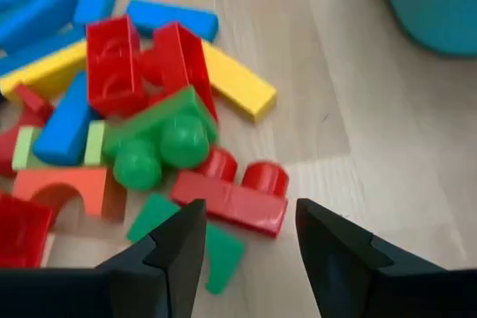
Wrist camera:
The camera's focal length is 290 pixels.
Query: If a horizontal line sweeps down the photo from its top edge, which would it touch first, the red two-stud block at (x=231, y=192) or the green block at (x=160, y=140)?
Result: the green block
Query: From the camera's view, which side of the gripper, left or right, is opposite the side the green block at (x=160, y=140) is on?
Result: right
